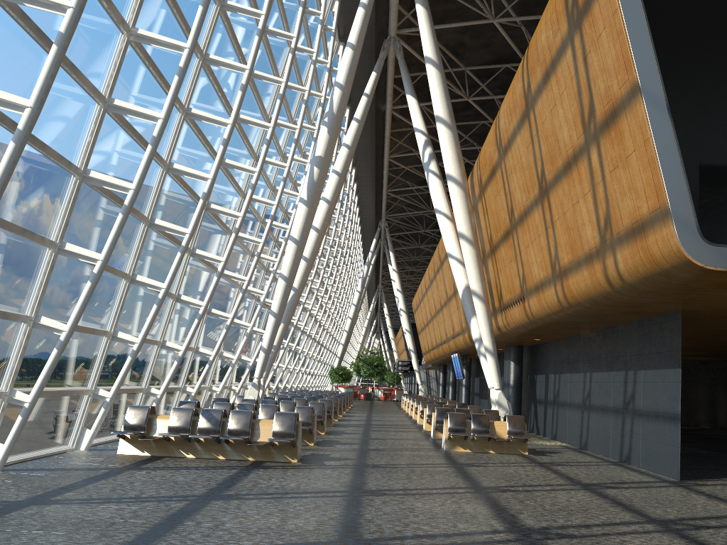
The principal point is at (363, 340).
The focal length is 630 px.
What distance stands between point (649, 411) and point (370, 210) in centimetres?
3569

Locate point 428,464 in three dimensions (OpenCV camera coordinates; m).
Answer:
(1.22, 2.33, 11.74)

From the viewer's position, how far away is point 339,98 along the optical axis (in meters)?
17.7

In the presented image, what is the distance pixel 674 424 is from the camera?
11.3 m

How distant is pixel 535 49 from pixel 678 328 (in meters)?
5.60

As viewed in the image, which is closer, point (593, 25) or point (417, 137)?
point (593, 25)

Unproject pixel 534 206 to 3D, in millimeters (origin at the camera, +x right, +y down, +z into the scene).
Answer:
(3536, -2768, 12963)

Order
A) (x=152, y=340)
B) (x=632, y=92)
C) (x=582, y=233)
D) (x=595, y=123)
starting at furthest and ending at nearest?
(x=152, y=340), (x=582, y=233), (x=595, y=123), (x=632, y=92)

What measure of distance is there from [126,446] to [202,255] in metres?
5.01

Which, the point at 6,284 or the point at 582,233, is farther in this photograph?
the point at 582,233

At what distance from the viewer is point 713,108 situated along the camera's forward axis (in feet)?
45.1

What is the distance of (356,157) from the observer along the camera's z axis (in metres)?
35.2

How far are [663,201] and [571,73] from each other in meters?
3.16

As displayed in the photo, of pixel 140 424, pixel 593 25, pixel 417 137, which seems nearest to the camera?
pixel 593 25

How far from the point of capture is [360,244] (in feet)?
173

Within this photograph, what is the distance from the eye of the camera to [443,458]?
41.9 feet

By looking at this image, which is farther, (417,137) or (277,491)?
(417,137)

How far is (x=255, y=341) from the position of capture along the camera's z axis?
24834mm

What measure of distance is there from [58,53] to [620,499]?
8811mm

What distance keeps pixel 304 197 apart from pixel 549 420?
10.1 meters

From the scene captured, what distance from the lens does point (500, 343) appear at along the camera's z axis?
71.1ft

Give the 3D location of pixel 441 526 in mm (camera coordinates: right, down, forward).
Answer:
(829, 1971, 6612)

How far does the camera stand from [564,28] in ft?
31.7
